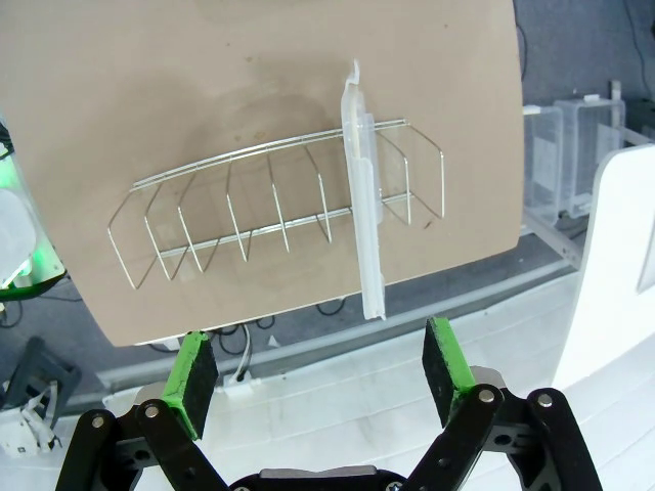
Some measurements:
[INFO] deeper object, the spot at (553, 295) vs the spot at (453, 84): The spot at (553, 295)
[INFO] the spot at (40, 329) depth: 1.40 metres
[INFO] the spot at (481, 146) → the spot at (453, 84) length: 0.08 metres
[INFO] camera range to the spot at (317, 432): 1.35 metres
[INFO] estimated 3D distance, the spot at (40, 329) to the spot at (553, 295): 2.54 metres
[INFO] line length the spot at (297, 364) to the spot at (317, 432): 0.38 metres
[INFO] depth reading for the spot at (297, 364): 1.66 metres
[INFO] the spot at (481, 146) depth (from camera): 0.40 metres
